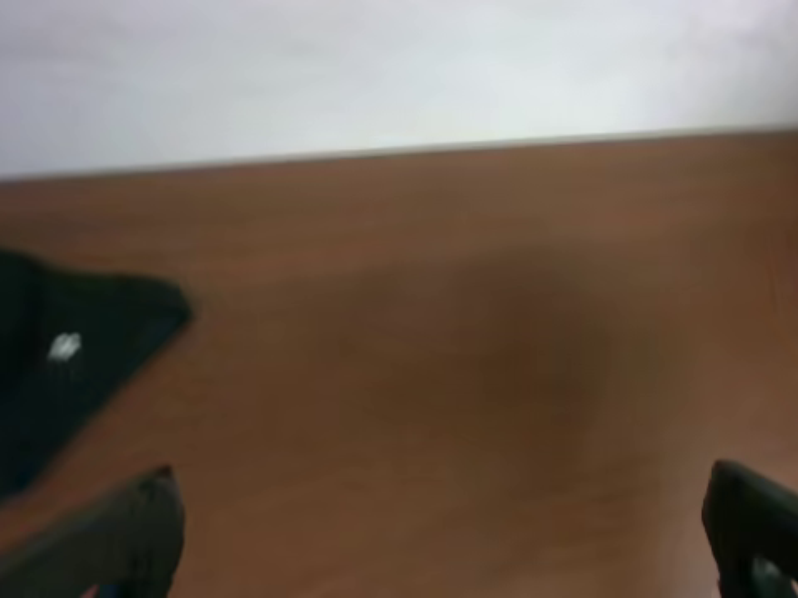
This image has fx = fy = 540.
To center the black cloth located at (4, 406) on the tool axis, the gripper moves 11.3 inches left and 5.6 inches down.
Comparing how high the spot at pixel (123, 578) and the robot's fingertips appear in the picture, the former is lower.
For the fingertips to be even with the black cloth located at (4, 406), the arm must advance 8.2 inches.
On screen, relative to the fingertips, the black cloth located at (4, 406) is higher.
